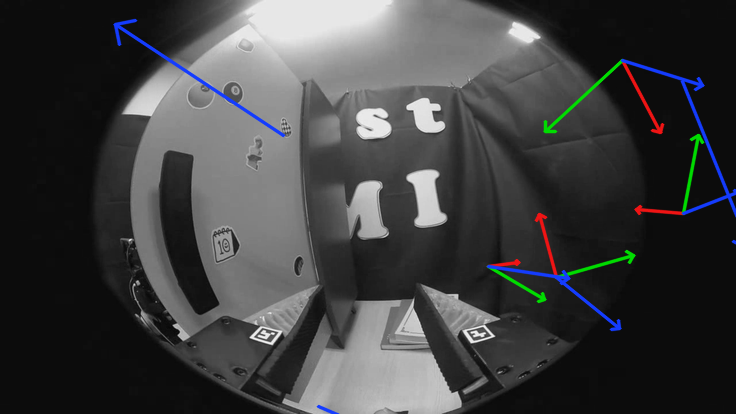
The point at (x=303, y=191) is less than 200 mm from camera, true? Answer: Nope
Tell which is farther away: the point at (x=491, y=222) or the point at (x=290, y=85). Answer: point at (x=491, y=222)
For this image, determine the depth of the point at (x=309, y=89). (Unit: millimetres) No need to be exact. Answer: 373
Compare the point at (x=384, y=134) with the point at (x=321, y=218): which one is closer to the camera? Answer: point at (x=321, y=218)
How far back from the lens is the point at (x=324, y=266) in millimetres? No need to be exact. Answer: 396
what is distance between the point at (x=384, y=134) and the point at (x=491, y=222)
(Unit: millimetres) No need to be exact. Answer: 714
